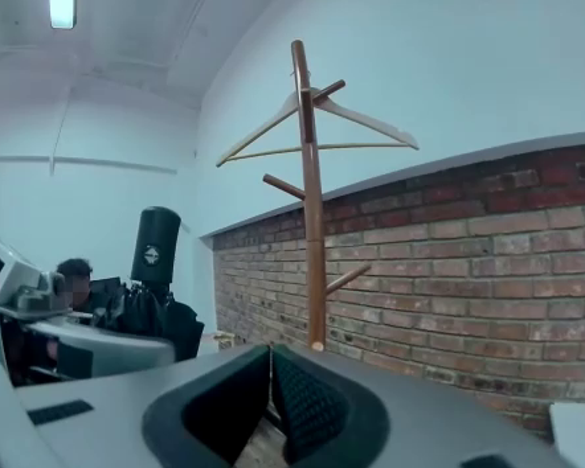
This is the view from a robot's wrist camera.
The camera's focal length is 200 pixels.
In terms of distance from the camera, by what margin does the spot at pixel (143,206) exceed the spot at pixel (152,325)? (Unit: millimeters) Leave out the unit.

1500

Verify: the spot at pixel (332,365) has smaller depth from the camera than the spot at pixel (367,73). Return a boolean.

True

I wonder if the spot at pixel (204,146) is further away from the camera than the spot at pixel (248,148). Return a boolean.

True

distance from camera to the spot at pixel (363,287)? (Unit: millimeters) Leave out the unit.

740

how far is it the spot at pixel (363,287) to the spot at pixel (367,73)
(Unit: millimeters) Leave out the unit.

785

